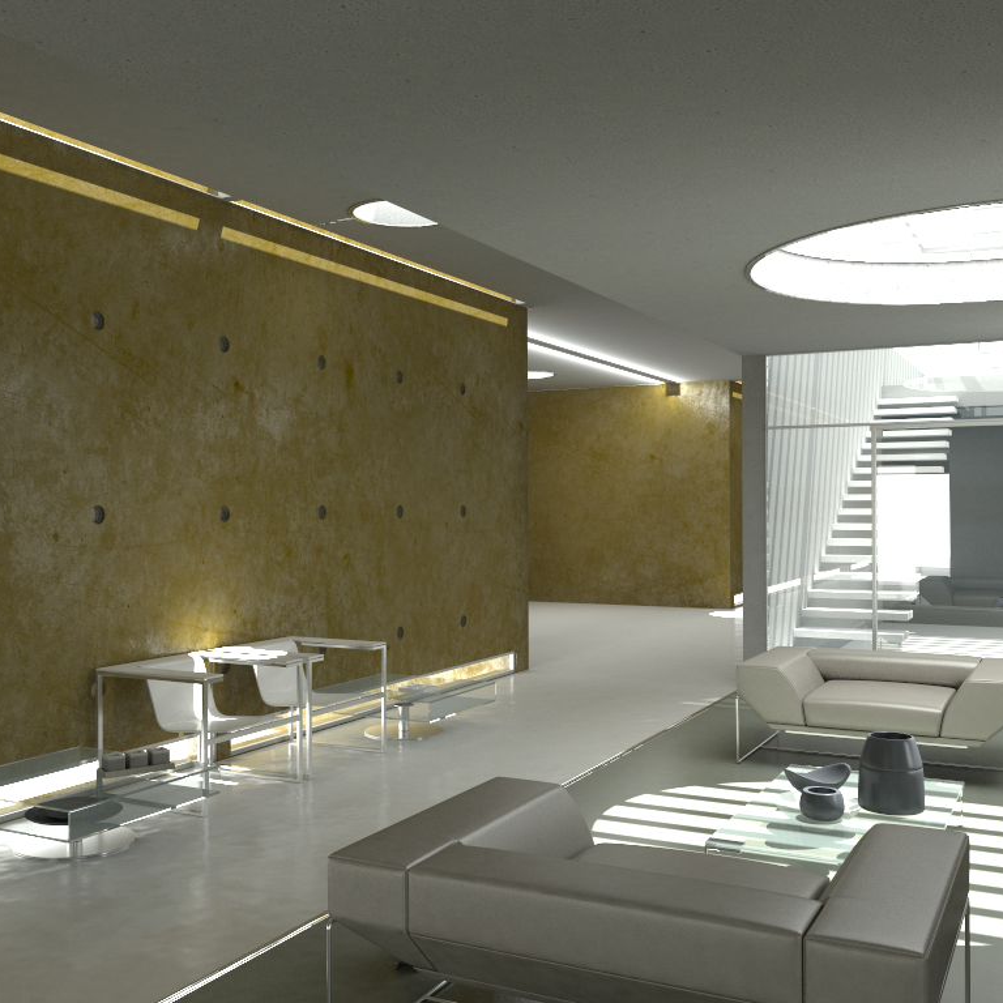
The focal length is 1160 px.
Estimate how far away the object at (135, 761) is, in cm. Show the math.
Opposite edges: (98, 772), (173, 766)
Real size: about 33.7 cm
Size in pixels = sqrt((173 - 98)^2 + (772 - 766)^2) = 75 px
Depth = focal length * real size / size in pixels = 1160 * 33.7 / 75 = 521.2 cm
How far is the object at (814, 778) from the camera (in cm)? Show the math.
Opposite edges: (786, 776), (850, 773)
Real size: about 28.7 cm
Size in pixels = sqrt((850 - 786)^2 + (776 - 773)^2) = 64 px
Depth = focal length * real size / size in pixels = 1160 * 28.7 / 64 = 520.2 cm
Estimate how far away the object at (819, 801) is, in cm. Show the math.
Opposite edges: (799, 803), (844, 803)
Real size: about 18.4 cm
Size in pixels = 844 - 799 = 45 px
Depth = focal length * real size / size in pixels = 1160 * 18.4 / 45 = 474.3 cm
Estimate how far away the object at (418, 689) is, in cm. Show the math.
Opposite edges: (398, 690), (439, 687)
Real size: about 25.9 cm
Size in pixels = sqrt((439 - 398)^2 + (690 - 687)^2) = 41 px
Depth = focal length * real size / size in pixels = 1160 * 25.9 / 41 = 732.8 cm
